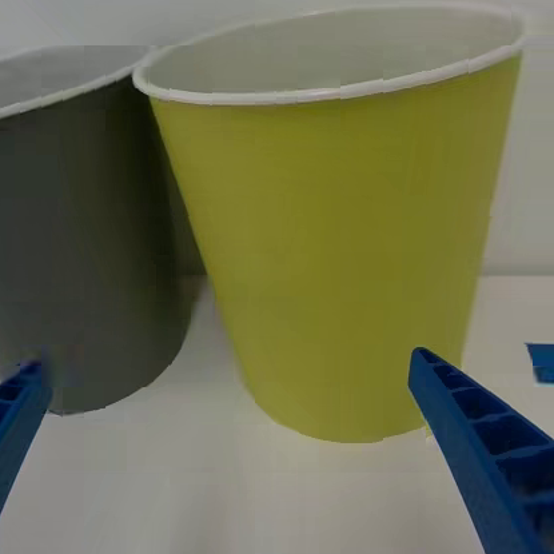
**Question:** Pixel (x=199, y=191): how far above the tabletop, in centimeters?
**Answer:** 17.6 cm

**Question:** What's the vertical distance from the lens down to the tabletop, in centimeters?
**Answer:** 28.2 cm

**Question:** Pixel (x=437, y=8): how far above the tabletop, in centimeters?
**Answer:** 23.1 cm

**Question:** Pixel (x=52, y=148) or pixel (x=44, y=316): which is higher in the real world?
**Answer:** Pixel (x=52, y=148)

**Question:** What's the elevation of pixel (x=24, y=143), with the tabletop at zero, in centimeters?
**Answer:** 20.8 cm

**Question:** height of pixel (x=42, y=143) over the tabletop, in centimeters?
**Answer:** 20.5 cm

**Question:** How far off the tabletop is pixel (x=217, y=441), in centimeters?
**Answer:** 0.0 cm

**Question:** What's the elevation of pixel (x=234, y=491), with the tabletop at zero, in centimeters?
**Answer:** 0.0 cm

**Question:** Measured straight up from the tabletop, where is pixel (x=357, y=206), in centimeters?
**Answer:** 17.3 cm

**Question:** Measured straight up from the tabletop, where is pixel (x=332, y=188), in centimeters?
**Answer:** 18.3 cm

